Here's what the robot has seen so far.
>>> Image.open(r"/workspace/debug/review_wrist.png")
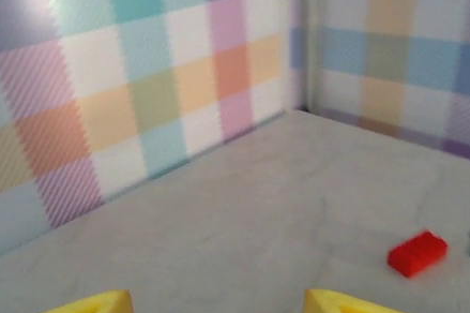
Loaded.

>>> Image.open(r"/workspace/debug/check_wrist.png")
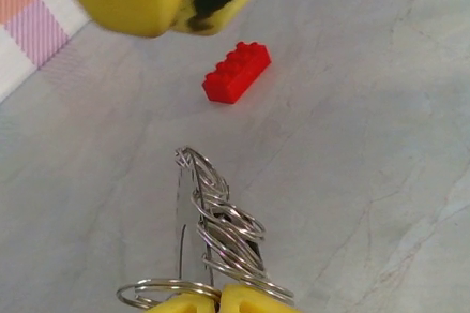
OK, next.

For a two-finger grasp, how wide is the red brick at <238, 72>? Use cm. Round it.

3 cm

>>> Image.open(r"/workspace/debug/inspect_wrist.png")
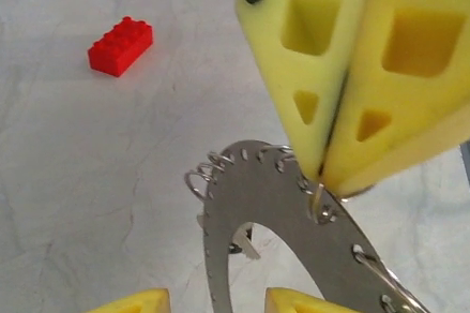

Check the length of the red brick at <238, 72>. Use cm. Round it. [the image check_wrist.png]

7 cm

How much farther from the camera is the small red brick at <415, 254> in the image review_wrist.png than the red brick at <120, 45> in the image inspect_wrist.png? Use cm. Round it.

9 cm

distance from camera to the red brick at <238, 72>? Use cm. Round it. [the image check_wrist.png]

37 cm

